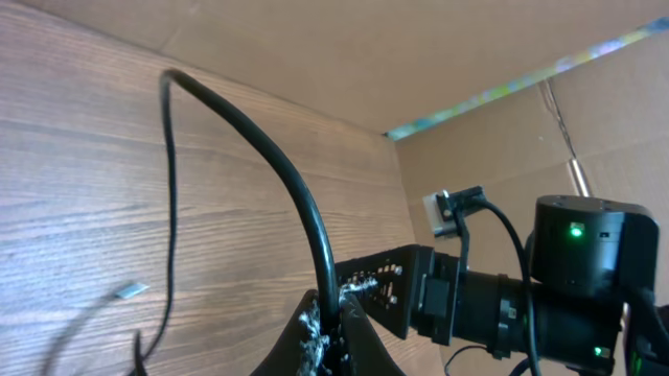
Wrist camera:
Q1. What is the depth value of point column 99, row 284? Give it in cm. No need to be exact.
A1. 40

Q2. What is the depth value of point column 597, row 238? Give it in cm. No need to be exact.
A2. 22

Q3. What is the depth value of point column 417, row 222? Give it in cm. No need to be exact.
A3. 102

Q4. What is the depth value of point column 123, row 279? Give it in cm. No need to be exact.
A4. 42

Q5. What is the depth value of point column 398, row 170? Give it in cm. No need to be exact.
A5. 106

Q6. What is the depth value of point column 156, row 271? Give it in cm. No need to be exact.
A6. 45

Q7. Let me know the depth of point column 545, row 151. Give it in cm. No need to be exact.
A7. 83

